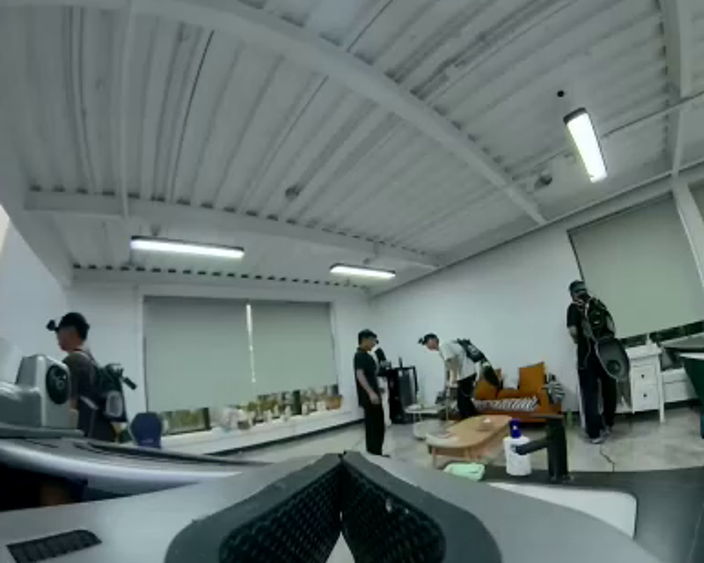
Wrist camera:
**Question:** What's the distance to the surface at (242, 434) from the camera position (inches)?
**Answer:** 142.0 in

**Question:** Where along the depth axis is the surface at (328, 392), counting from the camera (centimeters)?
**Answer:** 493.5 cm

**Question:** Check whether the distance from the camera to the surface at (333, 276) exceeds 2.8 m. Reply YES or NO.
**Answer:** YES

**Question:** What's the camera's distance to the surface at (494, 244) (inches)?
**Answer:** 156.0 in

